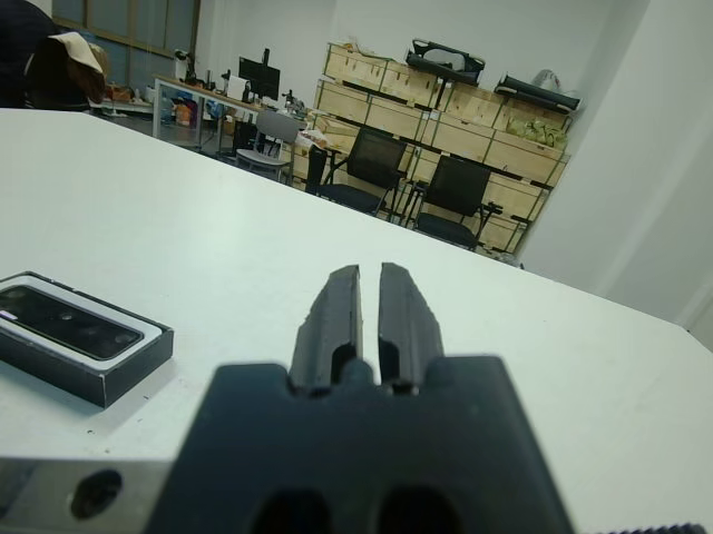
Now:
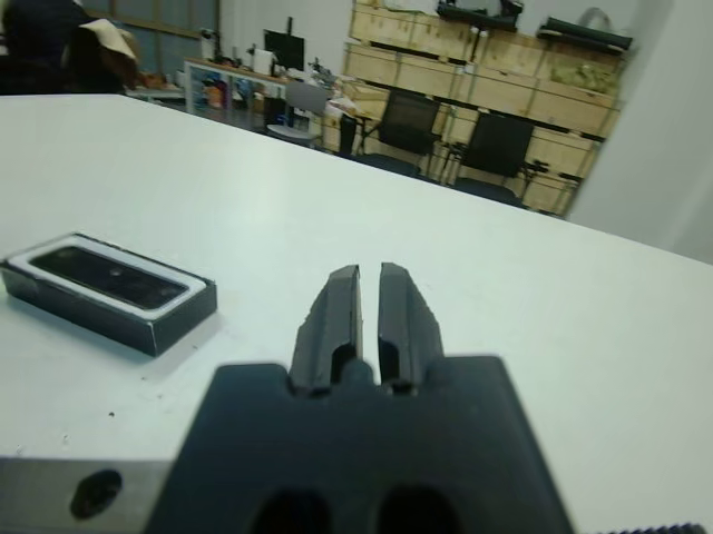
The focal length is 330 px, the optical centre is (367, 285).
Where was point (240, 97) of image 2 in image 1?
[210, 117]
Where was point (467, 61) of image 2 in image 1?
[432, 108]
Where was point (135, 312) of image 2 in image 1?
[86, 361]
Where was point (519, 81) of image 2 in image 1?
[478, 131]
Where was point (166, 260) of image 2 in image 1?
[121, 300]
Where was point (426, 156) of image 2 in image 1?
[391, 190]
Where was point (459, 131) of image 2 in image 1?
[422, 171]
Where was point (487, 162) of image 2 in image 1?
[448, 201]
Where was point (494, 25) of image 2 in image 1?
[457, 78]
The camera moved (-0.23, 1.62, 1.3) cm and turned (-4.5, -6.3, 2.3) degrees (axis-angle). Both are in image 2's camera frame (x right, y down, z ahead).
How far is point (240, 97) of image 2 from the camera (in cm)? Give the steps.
Match in image 1: (210, 117)
Lens distortion: small
Corrected for the turn = (210, 117) rotated by (4.5, 6.3, -2.3) degrees = (240, 98)
Parallax in y = 98 − 97 = 1 px, too small to triangulate
Depth by eye ≈ 385.3 cm
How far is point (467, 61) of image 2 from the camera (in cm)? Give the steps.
Match in image 1: (432, 108)
Lens distortion: small
Corrected for the turn = (432, 108) rotated by (4.5, 6.3, -2.3) degrees = (467, 64)
Parallax in y = 64 − 61 = 3 px, too small to triangulate
Depth by eye ≈ 239.5 cm
